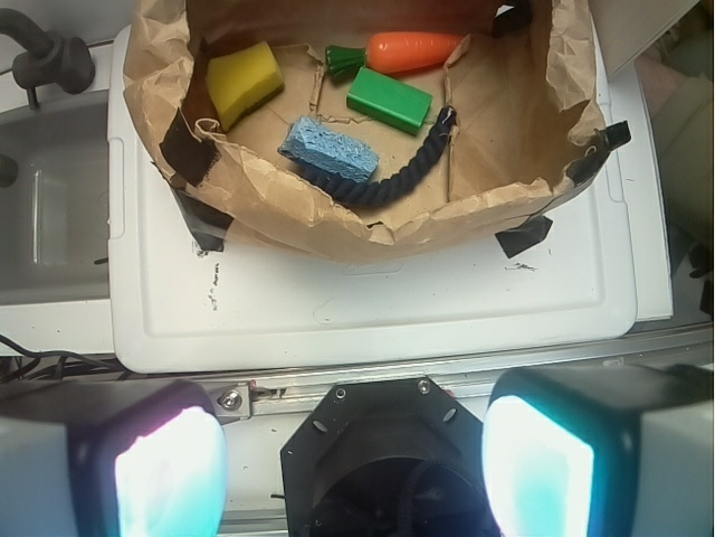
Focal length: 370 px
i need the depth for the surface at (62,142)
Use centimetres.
The depth is 30.5 centimetres.
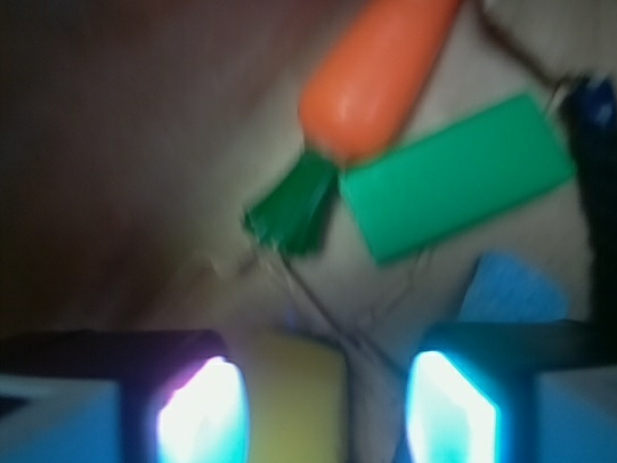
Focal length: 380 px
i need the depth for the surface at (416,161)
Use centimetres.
The depth is 10.5 centimetres.
